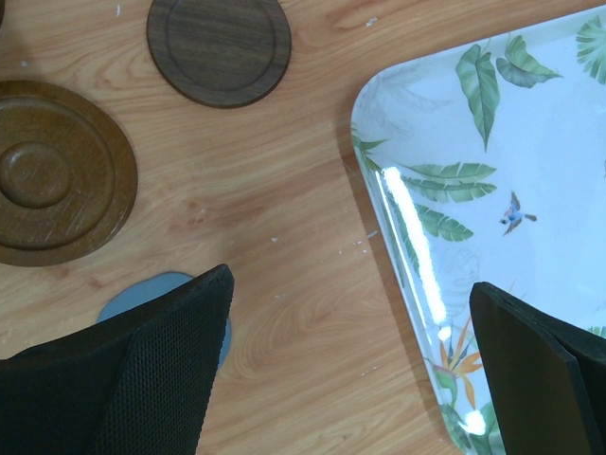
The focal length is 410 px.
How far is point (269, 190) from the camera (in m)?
0.281
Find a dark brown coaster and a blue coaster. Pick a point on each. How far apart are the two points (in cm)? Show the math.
Dark brown coaster: at (40, 165), depth: about 24.3 cm
Blue coaster: at (134, 291), depth: about 26.4 cm
Offset across the image: about 9.1 cm
Depth offset = 26.4 - 24.3 = 2.1 cm
Total distance = sqrt(offset across the image^2 + depth offset^2) = sqrt(9.1^2 + 2.1^2) = 9.3 cm
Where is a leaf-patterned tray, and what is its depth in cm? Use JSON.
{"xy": [550, 163], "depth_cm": 32.2}
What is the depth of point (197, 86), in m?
0.260
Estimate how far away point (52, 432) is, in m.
0.062
